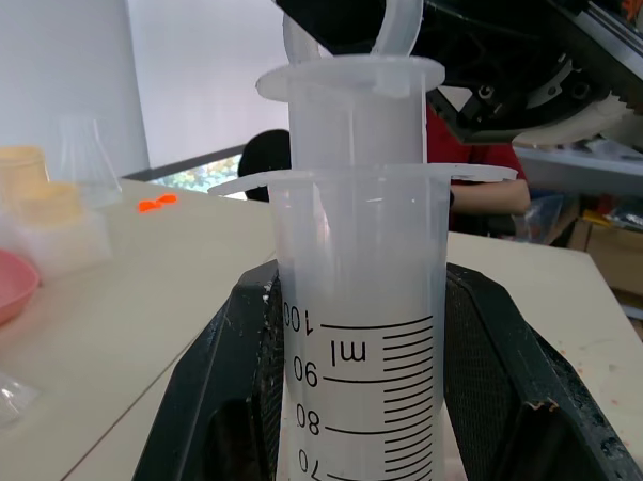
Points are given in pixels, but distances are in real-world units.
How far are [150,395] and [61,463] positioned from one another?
67 mm

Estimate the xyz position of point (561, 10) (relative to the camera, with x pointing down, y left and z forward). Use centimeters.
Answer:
(-5.6, -5.8, 10.0)

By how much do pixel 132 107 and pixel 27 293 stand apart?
25.63 inches

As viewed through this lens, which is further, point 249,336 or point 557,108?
point 557,108

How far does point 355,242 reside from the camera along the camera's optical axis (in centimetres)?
7.6

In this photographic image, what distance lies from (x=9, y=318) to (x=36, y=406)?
11.9 cm

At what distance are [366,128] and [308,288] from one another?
0.03 meters

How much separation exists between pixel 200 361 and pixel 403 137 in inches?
2.11

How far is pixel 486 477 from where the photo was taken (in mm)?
67

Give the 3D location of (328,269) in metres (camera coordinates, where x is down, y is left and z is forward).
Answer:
(0.005, -0.001, 0.078)

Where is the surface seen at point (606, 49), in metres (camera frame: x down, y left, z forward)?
(-0.047, -0.069, 0.102)

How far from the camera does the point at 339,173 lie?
0.07 metres

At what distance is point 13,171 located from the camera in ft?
1.47

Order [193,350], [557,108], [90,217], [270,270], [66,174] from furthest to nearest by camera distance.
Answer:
[66,174]
[90,217]
[557,108]
[270,270]
[193,350]

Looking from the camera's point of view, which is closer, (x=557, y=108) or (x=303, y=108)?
(x=303, y=108)

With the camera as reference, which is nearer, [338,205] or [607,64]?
[338,205]

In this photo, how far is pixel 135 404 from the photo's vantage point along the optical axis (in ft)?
0.98

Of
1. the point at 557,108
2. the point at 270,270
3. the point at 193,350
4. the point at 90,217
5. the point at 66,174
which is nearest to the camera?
the point at 193,350

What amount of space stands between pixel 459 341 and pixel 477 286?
0.01 meters

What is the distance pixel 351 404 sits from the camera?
3.14 inches

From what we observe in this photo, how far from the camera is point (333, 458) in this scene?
8.3 cm

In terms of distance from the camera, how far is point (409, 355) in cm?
8.0

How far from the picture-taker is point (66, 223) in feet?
1.42
